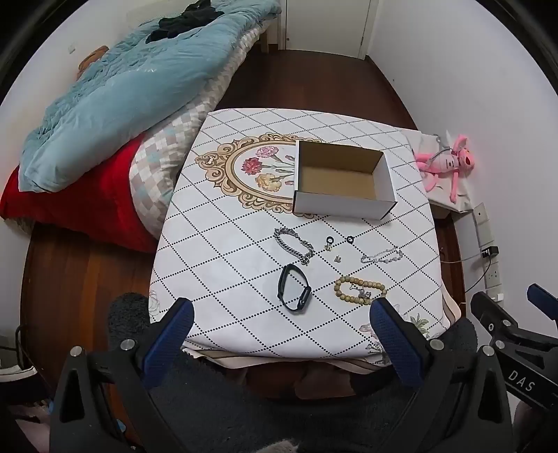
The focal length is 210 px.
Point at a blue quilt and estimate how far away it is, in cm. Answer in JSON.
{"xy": [140, 82], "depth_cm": 34.6}
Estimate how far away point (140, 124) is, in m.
0.38
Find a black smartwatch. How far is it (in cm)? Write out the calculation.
Location: (307, 291)
Endpoints: (278, 283), (310, 294)
Span in pixels = √((310 − 278)² + (294 − 283)²) = 34 px
Real span ≈ 5.4 cm
Depth = focal length × real span / span in pixels = 210 × 5.4 / 34 = 33.4 cm
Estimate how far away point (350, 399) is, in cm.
27.7
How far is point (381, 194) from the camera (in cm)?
38.4
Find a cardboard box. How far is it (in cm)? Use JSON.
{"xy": [338, 179], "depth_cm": 41.9}
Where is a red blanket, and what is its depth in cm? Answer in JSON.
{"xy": [107, 191], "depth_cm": 39.2}
